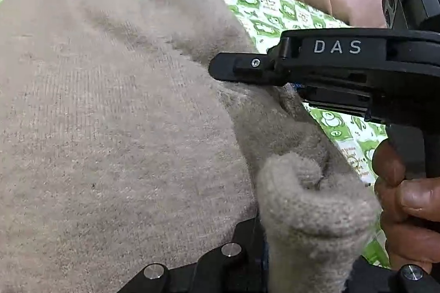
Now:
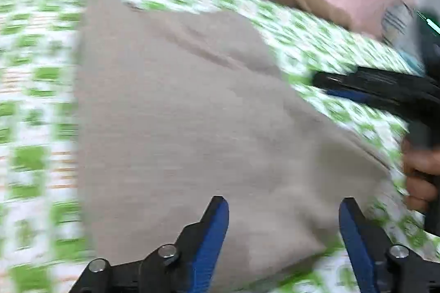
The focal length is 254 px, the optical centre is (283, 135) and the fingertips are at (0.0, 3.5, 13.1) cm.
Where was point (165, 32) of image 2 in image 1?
[94, 16]
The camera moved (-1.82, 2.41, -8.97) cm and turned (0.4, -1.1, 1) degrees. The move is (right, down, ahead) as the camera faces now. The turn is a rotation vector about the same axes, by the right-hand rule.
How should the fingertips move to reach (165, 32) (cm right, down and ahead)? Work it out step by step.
Same point in image 1: (94, 16)
Lens distortion: too large to triangulate
Depth by eye ≈ 24.9 cm
Right of the camera ≈ -13.5 cm
Down from the camera ≈ -11.8 cm
From the fingertips = (right, down, depth) - fingertips = (-13.5, -11.8, 24.9) - (0.0, 3.5, 13.1) = (-13.5, -15.3, 11.8) cm
Between the fingers? no
